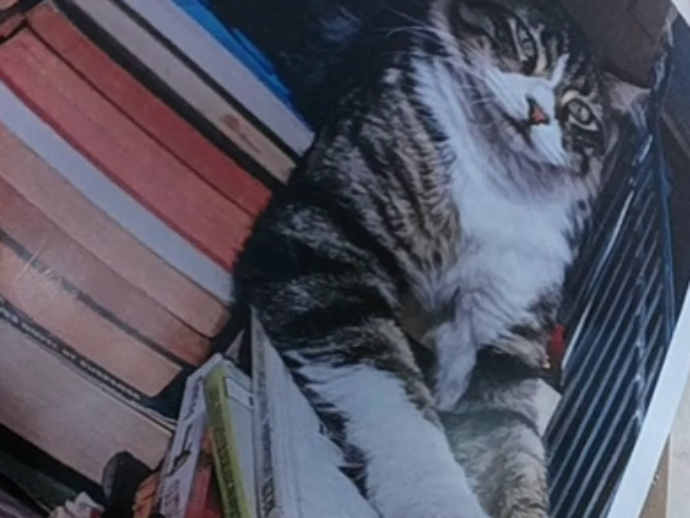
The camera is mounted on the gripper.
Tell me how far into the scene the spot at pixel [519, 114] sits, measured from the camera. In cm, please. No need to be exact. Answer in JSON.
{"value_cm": 21}
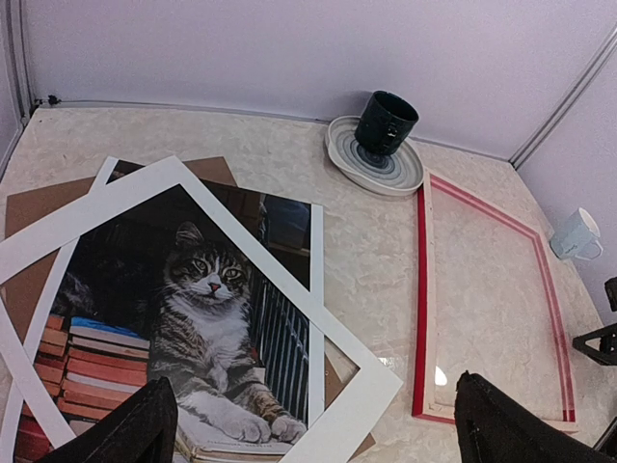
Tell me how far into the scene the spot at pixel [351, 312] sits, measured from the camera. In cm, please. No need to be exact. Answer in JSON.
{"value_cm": 38}
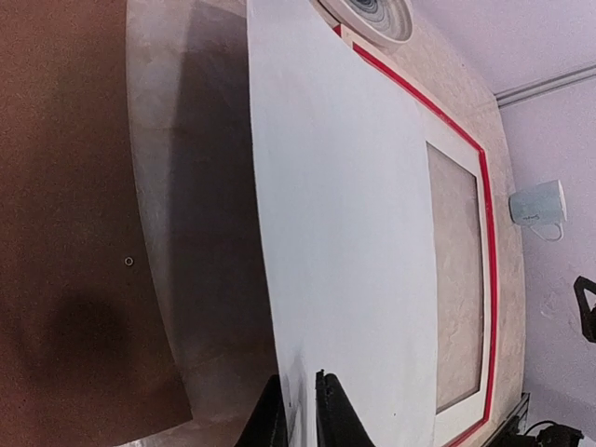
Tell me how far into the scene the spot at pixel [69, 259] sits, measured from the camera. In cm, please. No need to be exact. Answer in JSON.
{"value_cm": 13}
